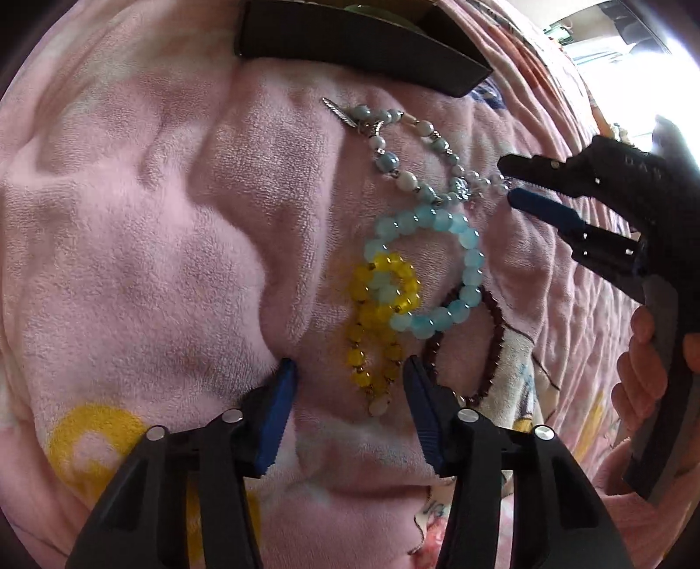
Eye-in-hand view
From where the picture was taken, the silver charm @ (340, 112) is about 0.105 m away.
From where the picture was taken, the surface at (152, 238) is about 0.071 m away.
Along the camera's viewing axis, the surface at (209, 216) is 0.083 m out.
